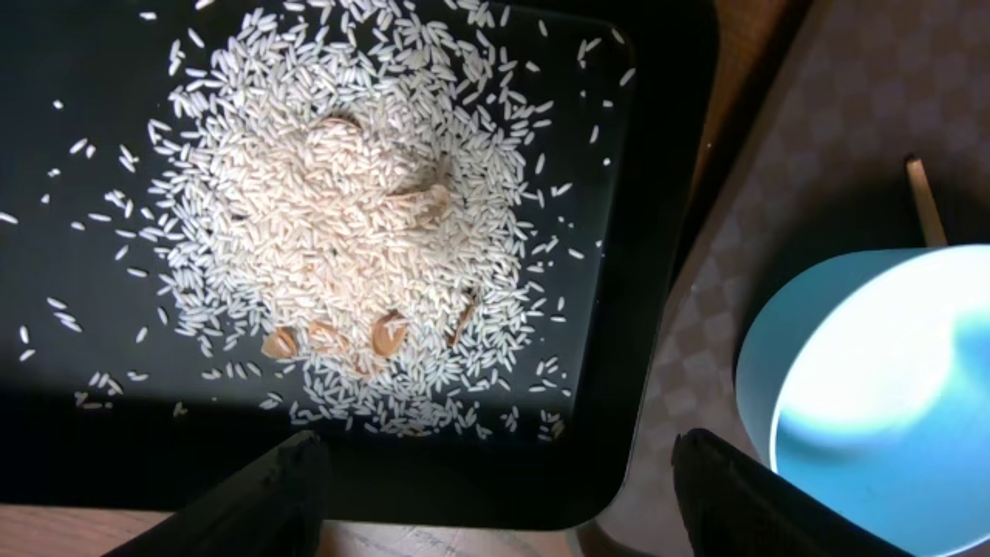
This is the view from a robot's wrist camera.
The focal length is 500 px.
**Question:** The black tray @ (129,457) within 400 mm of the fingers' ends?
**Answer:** yep

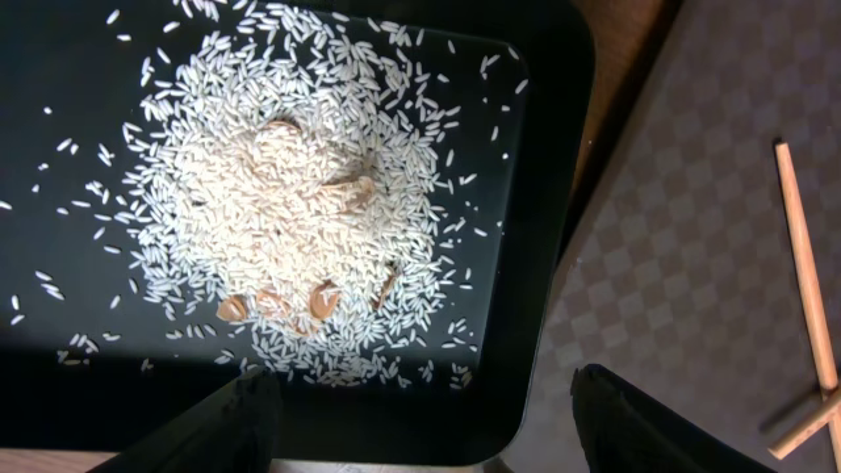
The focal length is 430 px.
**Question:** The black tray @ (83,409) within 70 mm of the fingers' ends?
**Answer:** nope

